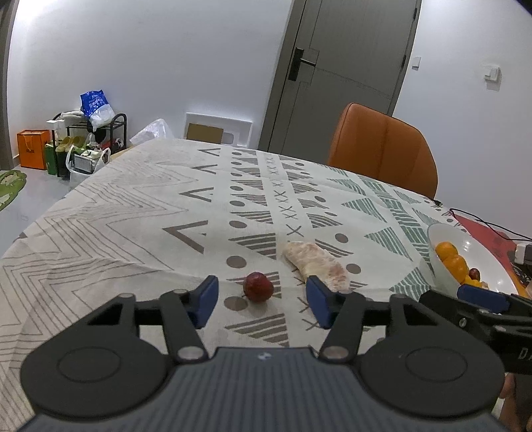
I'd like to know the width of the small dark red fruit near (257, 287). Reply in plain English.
Side to side, the width of the small dark red fruit near (257, 287) is about 22mm.

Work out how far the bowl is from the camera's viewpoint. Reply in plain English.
The depth of the bowl is 229mm.

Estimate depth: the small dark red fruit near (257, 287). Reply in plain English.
The picture puts the small dark red fruit near (257, 287) at a depth of 188mm.

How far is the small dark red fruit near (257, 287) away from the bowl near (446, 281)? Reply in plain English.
The segment joining the small dark red fruit near (257, 287) and the bowl near (446, 281) has a length of 225mm.

